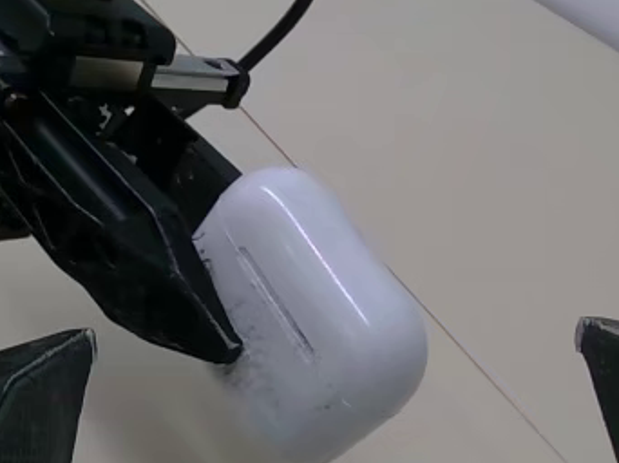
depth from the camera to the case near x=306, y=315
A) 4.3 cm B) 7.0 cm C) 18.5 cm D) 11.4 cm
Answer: D
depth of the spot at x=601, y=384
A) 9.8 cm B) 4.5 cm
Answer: A
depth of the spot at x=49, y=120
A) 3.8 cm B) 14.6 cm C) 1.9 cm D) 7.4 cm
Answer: B
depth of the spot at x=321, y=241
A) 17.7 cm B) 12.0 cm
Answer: B
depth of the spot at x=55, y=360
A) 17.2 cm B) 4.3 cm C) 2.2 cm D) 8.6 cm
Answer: D
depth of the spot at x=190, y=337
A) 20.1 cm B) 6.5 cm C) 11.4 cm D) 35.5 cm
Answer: C
